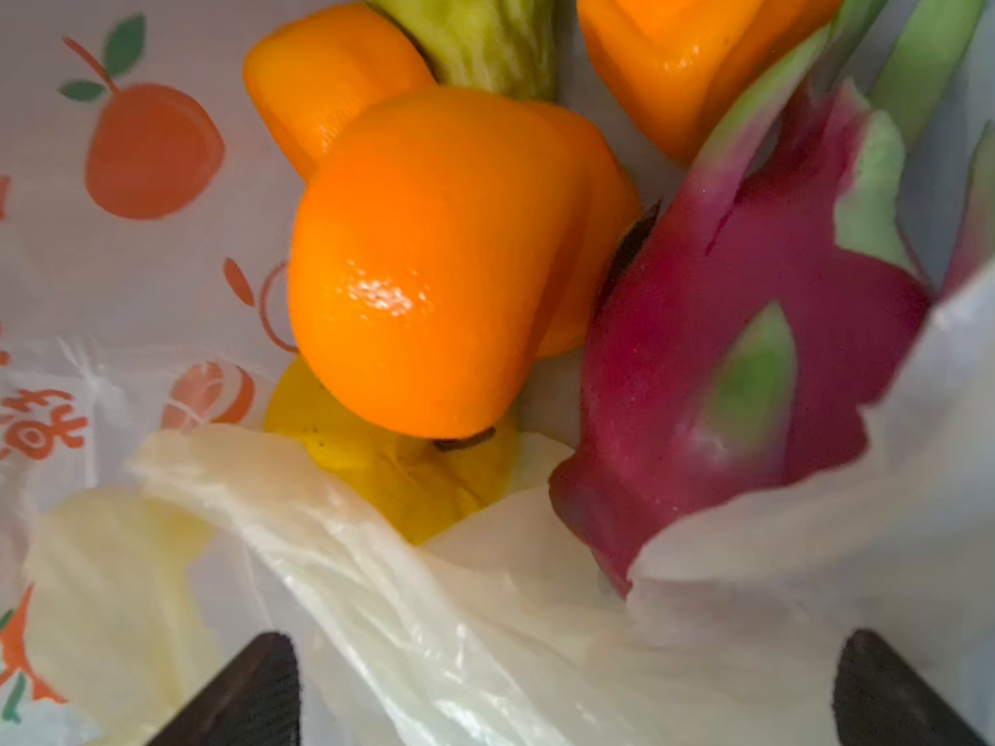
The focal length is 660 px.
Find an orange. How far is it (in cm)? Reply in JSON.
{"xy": [341, 59], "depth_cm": 20.5}
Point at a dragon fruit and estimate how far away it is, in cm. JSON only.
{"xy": [766, 309], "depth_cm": 13.0}
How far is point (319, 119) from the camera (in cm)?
20.4
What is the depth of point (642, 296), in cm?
14.5
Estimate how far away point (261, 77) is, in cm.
21.2
